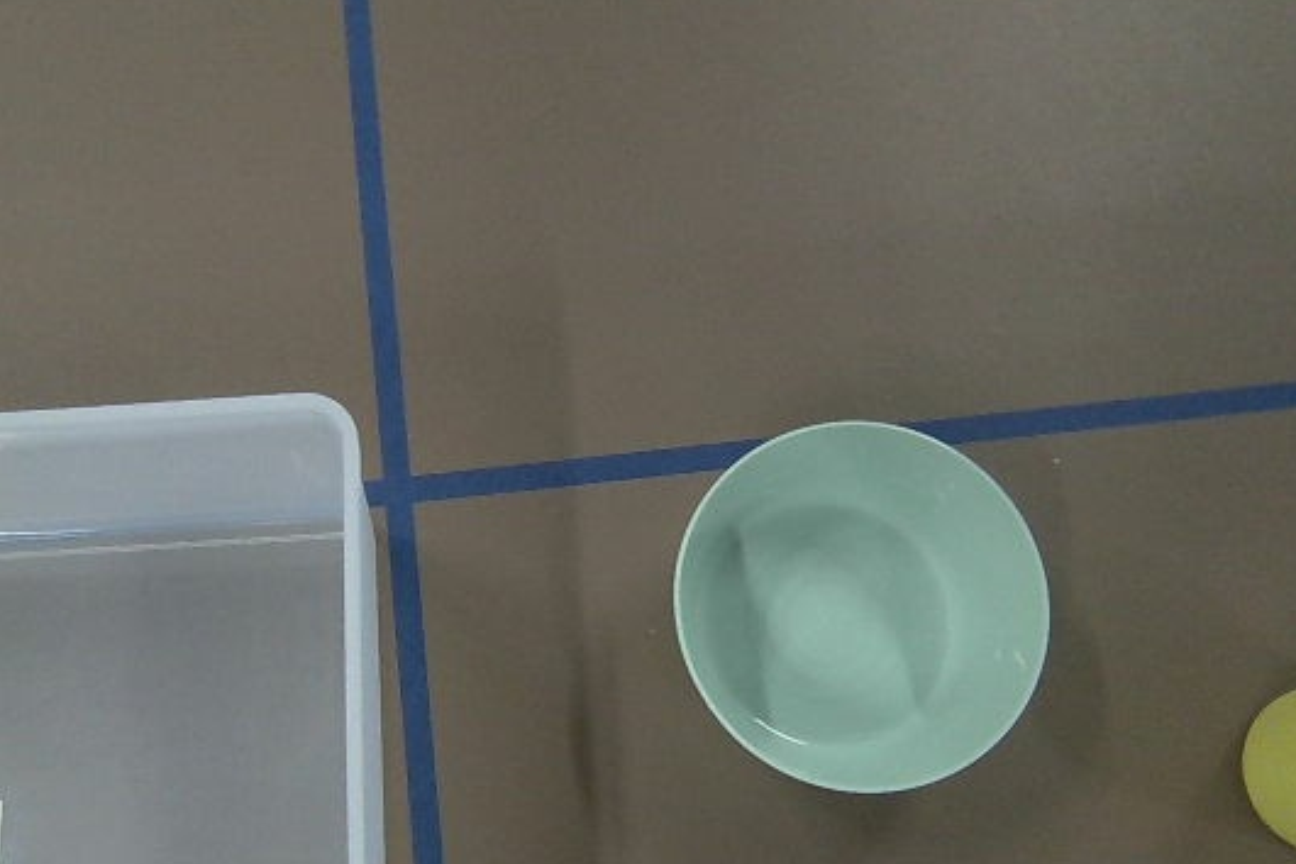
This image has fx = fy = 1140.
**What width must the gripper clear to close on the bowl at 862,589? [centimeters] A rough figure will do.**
12 cm.

